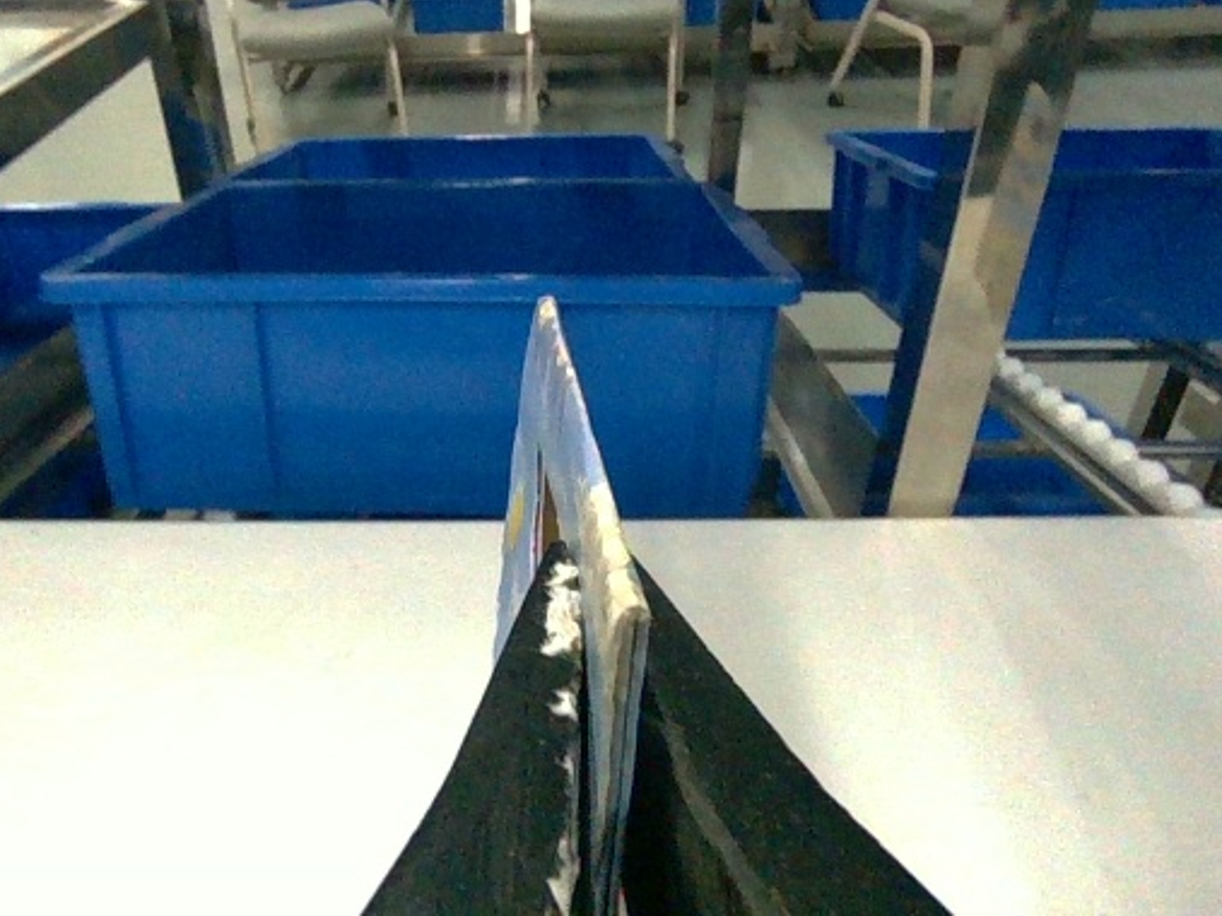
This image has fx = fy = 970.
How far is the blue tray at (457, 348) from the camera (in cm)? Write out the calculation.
True size: about 44.8 cm
Edges: (80, 348), (770, 348)
Size in pixels = 770 - 80 = 690 px
Distance from the camera = focal length * true size / size in pixels = 970 * 44.8 / 690 = 63.0 cm
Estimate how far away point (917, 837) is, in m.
0.404
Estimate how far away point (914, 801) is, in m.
0.418
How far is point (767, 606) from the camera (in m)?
0.514
